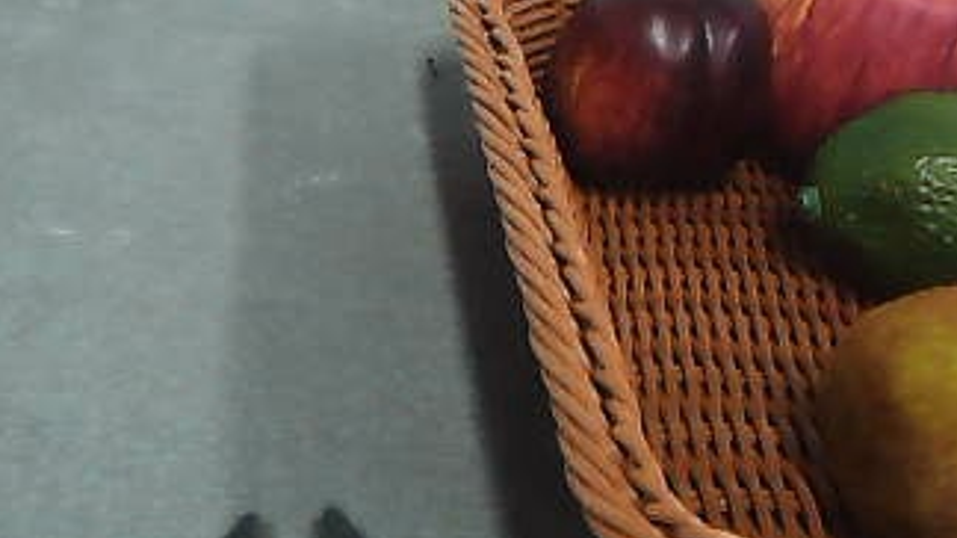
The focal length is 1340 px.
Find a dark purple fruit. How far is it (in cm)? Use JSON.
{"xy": [663, 57], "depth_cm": 36.5}
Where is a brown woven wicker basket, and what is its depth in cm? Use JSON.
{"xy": [689, 323], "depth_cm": 34.2}
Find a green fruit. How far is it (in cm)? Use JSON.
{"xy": [943, 184], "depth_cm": 33.0}
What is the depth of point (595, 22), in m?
0.38
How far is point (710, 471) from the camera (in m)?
0.29
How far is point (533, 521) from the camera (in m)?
0.29
